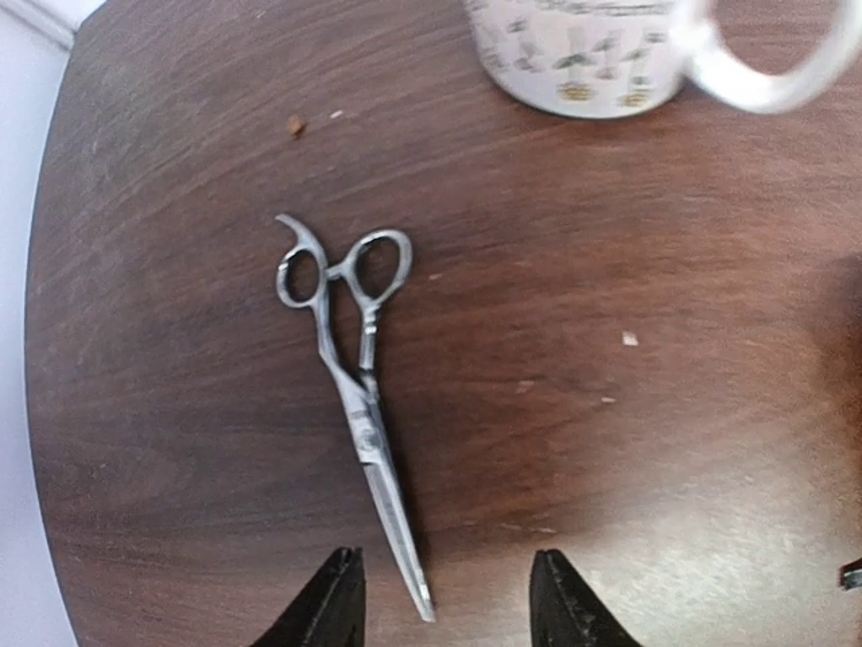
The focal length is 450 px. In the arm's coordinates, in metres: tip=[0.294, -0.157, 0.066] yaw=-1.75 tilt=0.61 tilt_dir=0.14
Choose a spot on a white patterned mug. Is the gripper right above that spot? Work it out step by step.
White patterned mug: at (590, 59)
Spot straight below the gripper: (483, 514)
Gap right in the picture ≈ 0.042 m
Gap up in the picture ≈ 0.138 m
Picture right, in the arm's axes = (cos(yaw), sin(yaw)) = (cos(-1.75), sin(-1.75)) = (-0.178, -0.984)
Picture up, in the arm's axes = (-sin(yaw), cos(yaw)) = (0.984, -0.178)
Move = gap right * picture right + gap up * picture up = 0.042 * (-0.178, -0.984) + 0.138 * (0.984, -0.178) = (0.128, -0.066) m
Goal = tip + move = (0.294, -0.157) + (0.128, -0.066) = (0.422, -0.223) m
Length of the move = sqrt(0.128^2 + (-0.066)^2) = 0.144 m
Lined up (within 0.02 m)? 0.144 >= 0.02, so no
